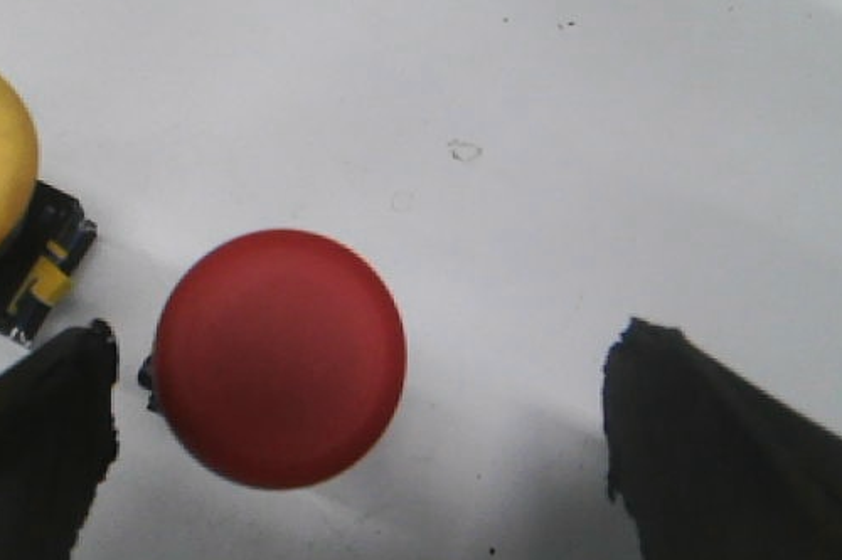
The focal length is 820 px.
Q: Would the red button go between two walls 8 centimeters apart?
A: Yes
